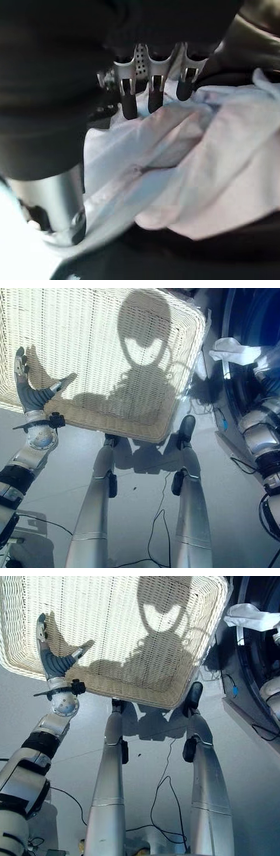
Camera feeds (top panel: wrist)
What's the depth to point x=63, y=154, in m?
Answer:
Point x=63, y=154 sits about 0.068 m away.
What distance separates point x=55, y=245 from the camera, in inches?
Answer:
3.4 in or so.
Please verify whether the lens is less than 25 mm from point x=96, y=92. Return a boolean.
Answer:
false
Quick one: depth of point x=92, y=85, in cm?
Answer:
6.0 cm from the camera.
